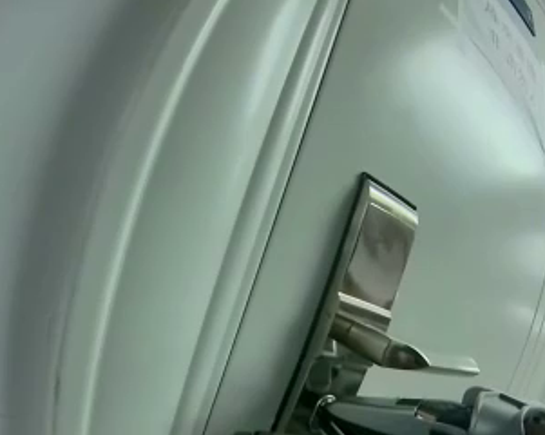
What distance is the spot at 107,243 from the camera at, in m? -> The spot at 107,243 has a depth from the camera of 0.13 m.
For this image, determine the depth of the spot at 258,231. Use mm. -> Looking through the camera, the spot at 258,231 is about 191 mm away.
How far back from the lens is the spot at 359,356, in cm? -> The camera is separated from the spot at 359,356 by 21 cm.
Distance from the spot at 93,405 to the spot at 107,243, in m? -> The segment joining the spot at 107,243 and the spot at 93,405 has a length of 0.10 m.
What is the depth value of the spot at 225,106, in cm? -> In camera coordinates, the spot at 225,106 has a depth of 17 cm.
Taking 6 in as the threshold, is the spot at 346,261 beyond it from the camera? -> yes
